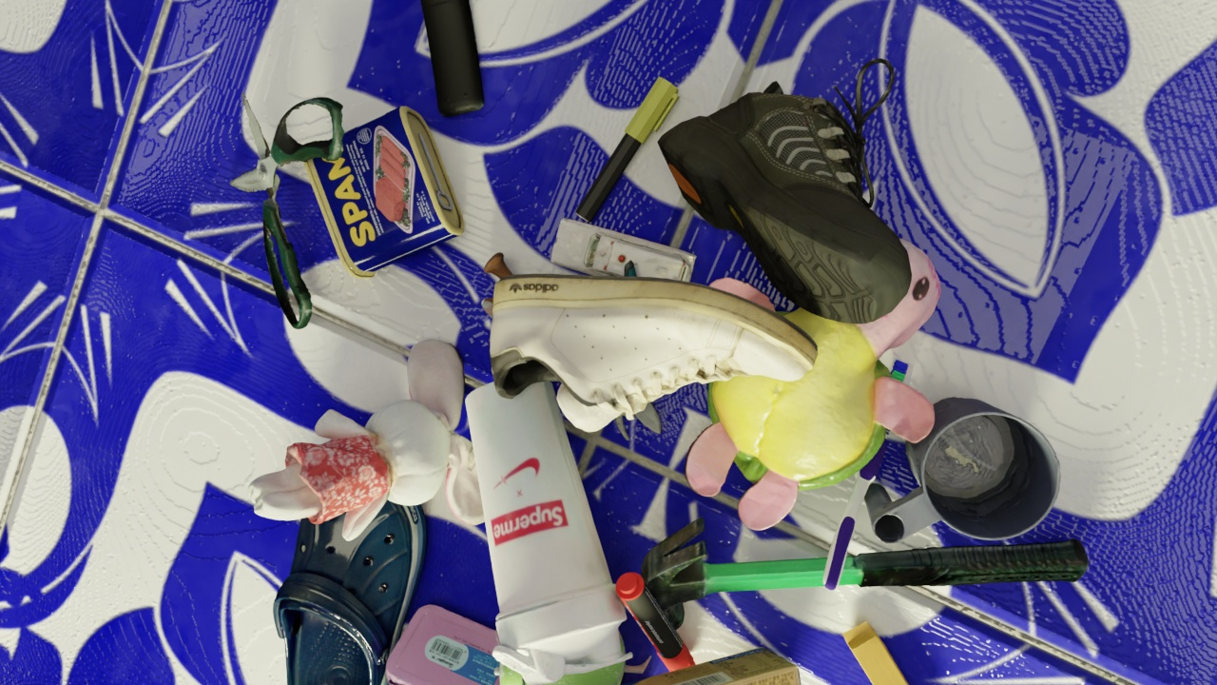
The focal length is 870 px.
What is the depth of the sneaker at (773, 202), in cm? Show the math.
Edges: (866, 62), (866, 323)
True size across the line of sight ≈ 17.8 cm
Size in the image = 323 − 62 = 261 px
Distance = focal length × true size ÷ size in the image = 870 × 17.8 ÷ 261 = 59.3 cm
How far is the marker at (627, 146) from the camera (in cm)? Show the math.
Edges: (671, 82), (585, 220)
True size across the line of sight ≈ 12.8 cm
Size in the image = √((671 − 585)² + (220 − 82)²) = 163 px
Distance = focal length × true size ÷ size in the image = 870 × 12.8 ÷ 163 = 68.3 cm
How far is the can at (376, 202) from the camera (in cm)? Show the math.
Edges: (353, 128), (410, 254)
True size across the line of sight ≈ 11.3 cm
Size in the image = √((410 − 353)² + (254 − 128)²) = 138 px
Distance = focal length × true size ÷ size in the image = 870 × 11.3 ÷ 138 = 71.2 cm
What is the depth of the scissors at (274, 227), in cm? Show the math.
Edges: (326, 96), (290, 324)
True size across the line of sight ≈ 18.6 cm
Size in the image = √((326 − 290)² + (324 − 96)²) = 231 px
Distance = focal length × true size ÷ size in the image = 870 × 18.6 ÷ 231 = 70.1 cm
